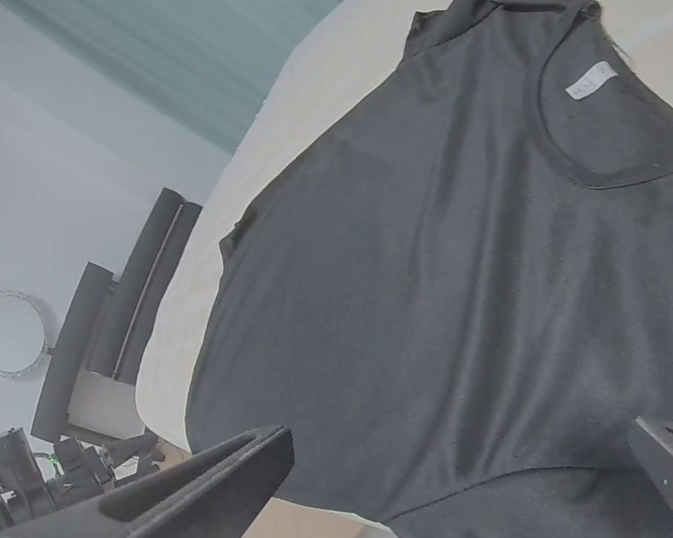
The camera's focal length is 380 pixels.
Farther one, the point at <408, 404> or the point at <296, 87>?
The point at <296, 87>
Depth reading at the point at <469, 149>?
258 mm
Which lies at a shorter distance from the camera: the point at <224, 4> or the point at <229, 342>?
The point at <229, 342>
How much distance separates the camera from the point at <422, 390>?
204 mm
At what distance from the camera does the point at <593, 116> appear?
173 mm
how far is the point at <229, 342> from the point at <469, 149> in real life
372 mm
